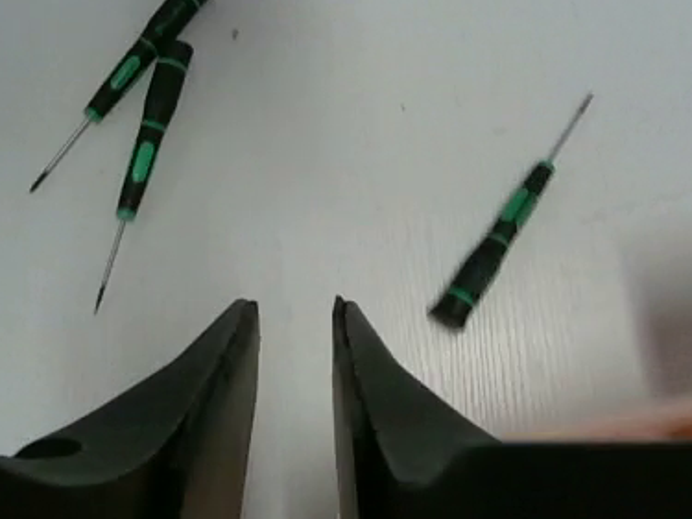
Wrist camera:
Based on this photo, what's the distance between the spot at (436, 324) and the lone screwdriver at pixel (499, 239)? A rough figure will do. About 0.05 m
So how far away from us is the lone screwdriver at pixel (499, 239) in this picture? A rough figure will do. About 0.36 m
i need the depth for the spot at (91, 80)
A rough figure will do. About 0.39 m
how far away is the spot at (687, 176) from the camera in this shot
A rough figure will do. About 0.37 m
